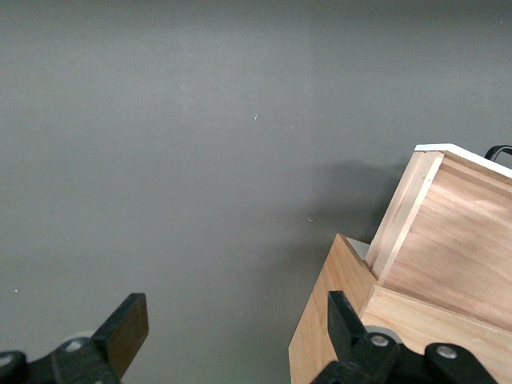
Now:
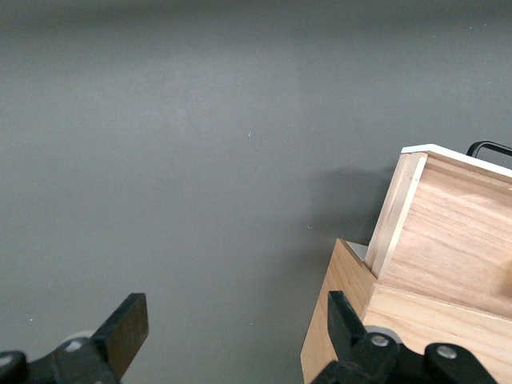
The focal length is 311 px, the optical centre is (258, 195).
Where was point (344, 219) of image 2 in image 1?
[346, 214]
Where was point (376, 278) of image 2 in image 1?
[376, 279]
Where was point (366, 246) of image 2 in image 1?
[367, 244]
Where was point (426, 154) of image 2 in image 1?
[442, 153]
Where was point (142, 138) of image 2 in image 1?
[142, 112]
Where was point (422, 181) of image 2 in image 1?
[433, 182]
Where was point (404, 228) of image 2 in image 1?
[410, 230]
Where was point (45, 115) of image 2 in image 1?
[40, 79]
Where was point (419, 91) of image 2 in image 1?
[438, 87]
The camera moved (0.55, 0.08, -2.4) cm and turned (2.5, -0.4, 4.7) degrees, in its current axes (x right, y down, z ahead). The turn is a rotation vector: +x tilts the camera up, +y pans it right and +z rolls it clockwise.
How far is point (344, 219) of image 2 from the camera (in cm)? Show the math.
In image 1: (346, 214)
Lens distortion: small
Without the rotation = (346, 214) rotated by (-2.5, 0.4, -4.7) degrees = (350, 220)
Parallax in x = 350 - 344 = 6 px, too small to triangulate
Depth ≈ 58.0 cm
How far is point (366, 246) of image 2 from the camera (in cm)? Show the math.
In image 1: (367, 244)
Lens distortion: small
Without the rotation = (367, 244) rotated by (-2.5, 0.4, -4.7) degrees = (374, 249)
Parallax in x = 374 - 366 = 8 px, too small to triangulate
Depth ≈ 58.1 cm
